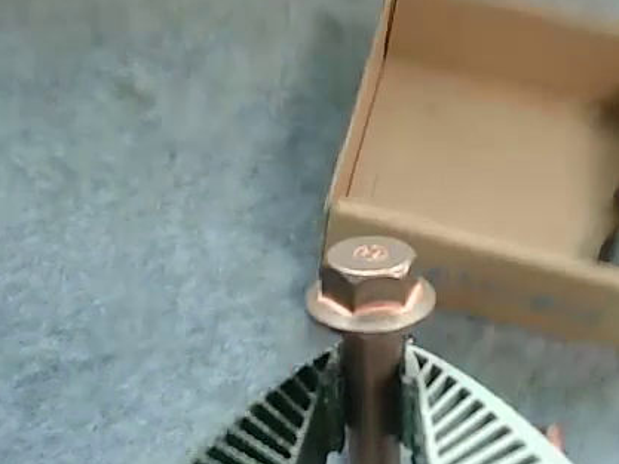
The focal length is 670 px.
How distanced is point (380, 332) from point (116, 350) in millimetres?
187

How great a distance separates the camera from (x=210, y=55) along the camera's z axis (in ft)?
1.213

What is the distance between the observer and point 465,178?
327mm

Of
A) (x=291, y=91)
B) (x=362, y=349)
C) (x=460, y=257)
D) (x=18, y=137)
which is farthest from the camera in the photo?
(x=291, y=91)

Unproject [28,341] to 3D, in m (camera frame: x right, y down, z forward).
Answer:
(-0.109, 0.043, 0.273)

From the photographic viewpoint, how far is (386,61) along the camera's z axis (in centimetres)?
37.0

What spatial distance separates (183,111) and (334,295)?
0.824 ft

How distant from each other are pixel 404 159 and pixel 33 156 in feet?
0.569

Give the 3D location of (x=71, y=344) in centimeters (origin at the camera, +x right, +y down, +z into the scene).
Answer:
(-9.3, 4.5, 27.3)

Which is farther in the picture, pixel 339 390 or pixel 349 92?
pixel 349 92

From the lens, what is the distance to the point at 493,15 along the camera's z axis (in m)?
0.342

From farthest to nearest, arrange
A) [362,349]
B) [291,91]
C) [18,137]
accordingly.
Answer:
[291,91] → [18,137] → [362,349]

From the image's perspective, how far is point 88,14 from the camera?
1.256ft

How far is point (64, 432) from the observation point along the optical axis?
9.94 inches

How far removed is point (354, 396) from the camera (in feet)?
0.398

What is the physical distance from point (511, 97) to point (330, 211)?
0.162 meters

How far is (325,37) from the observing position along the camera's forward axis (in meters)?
0.382

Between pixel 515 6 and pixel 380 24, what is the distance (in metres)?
0.073

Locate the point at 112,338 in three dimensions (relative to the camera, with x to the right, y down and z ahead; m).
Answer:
(-0.078, 0.043, 0.274)

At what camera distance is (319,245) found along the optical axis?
0.997 feet

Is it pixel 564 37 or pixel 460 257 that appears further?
pixel 564 37

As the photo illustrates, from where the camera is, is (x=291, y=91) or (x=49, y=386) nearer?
(x=49, y=386)

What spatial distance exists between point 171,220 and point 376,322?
0.696 ft
